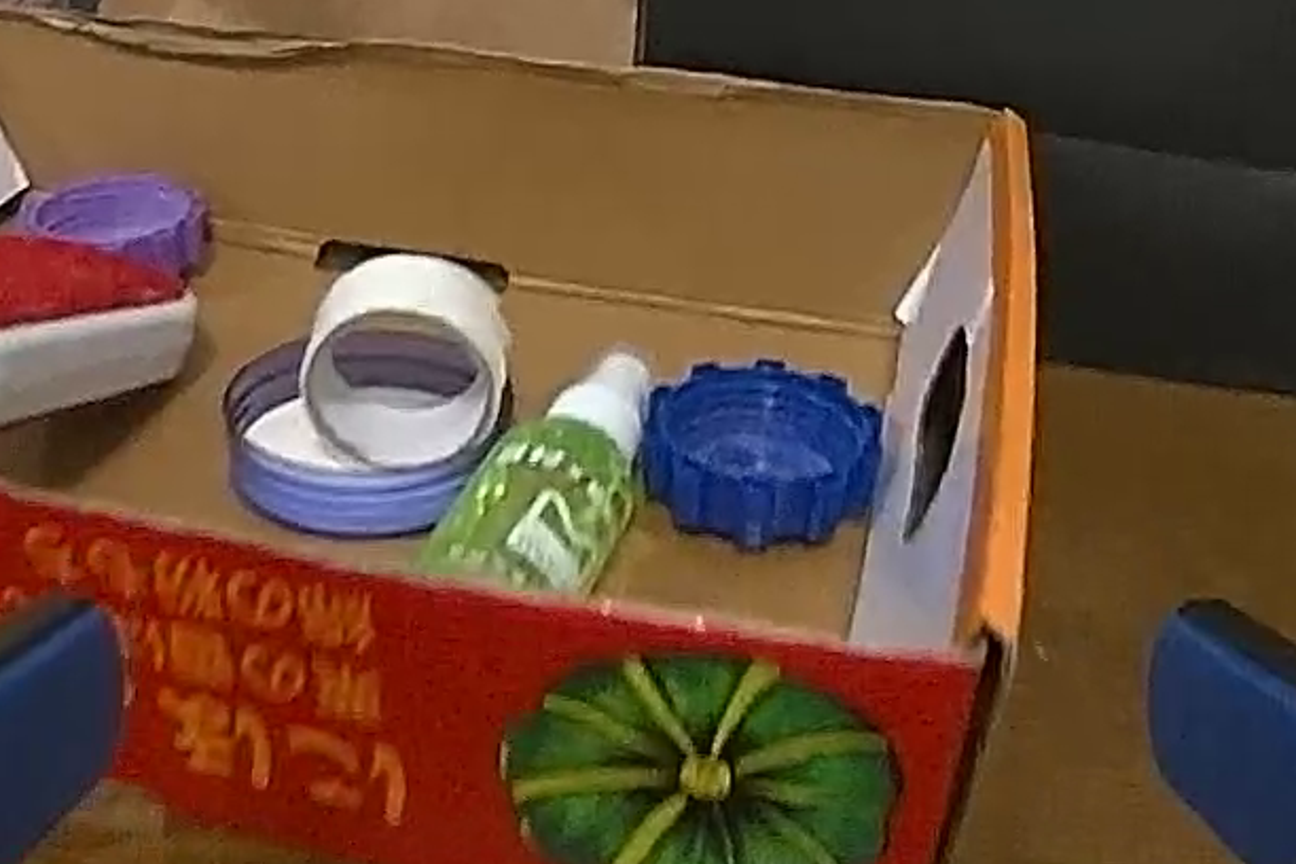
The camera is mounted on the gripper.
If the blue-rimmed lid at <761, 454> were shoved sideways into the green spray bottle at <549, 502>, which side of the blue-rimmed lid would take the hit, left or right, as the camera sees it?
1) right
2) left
2
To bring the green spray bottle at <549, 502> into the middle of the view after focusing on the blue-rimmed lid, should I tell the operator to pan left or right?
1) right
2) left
2
